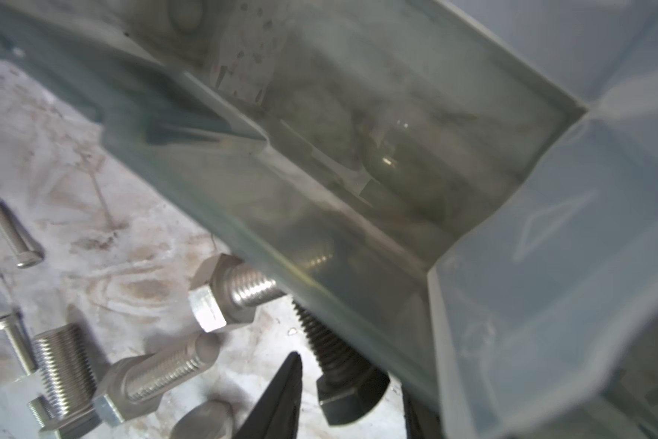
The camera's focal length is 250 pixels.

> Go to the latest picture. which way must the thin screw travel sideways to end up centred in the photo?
right
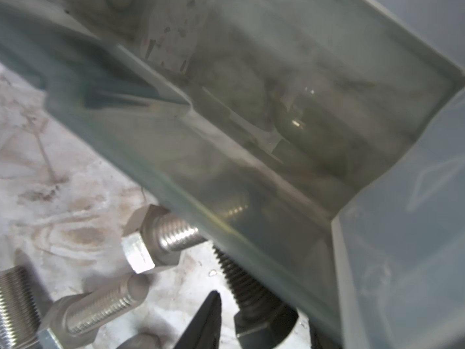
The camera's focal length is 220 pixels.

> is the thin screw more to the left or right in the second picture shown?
left
